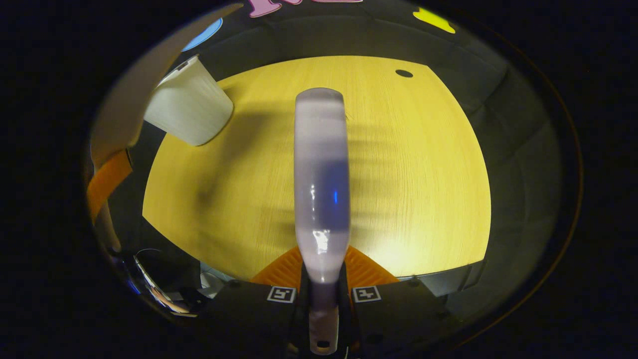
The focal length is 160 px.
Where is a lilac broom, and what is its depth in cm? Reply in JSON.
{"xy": [320, 169], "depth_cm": 9.3}
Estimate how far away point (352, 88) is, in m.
0.263
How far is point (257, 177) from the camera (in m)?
0.237
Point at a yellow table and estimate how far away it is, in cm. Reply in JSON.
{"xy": [423, 174], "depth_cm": 20.2}
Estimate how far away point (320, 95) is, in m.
0.097
